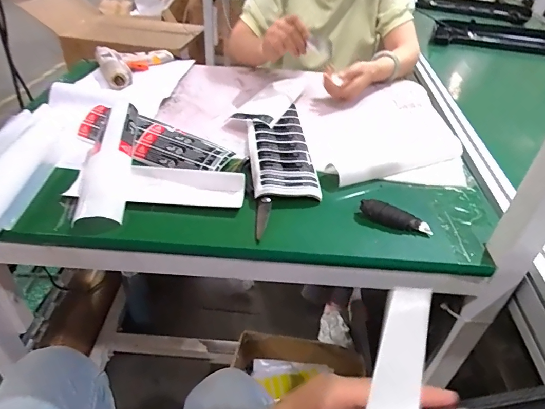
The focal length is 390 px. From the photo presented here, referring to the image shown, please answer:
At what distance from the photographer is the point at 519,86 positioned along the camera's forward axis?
53.55 inches

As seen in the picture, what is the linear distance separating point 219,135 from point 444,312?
0.45 m

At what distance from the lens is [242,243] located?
487 mm

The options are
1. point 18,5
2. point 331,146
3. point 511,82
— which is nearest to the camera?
point 331,146

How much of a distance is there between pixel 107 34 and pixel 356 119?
208.3 centimetres

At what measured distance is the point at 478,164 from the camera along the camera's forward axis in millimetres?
668

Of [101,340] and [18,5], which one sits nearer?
[101,340]

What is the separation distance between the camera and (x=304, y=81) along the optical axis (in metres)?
0.84

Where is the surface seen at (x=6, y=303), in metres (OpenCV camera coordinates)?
(-0.437, 0.162, 0.644)

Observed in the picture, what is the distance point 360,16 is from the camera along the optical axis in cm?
99.4

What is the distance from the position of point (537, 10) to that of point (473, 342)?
1803mm

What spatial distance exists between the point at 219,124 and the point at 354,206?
28.7 cm

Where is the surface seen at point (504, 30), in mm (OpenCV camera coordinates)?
(777, -583, 1323)

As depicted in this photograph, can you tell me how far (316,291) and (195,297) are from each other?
1.313 ft

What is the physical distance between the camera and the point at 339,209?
0.55 meters

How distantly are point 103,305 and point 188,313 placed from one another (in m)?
0.26

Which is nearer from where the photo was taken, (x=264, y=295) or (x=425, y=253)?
(x=425, y=253)

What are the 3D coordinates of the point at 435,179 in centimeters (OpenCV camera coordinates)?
(25.5, -3.9, 61.6)

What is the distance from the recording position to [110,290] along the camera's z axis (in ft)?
3.93

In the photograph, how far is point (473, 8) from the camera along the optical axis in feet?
5.47

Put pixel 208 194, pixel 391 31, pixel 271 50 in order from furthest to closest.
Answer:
1. pixel 391 31
2. pixel 271 50
3. pixel 208 194

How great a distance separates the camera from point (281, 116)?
0.70 meters

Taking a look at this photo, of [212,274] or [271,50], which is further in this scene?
[271,50]
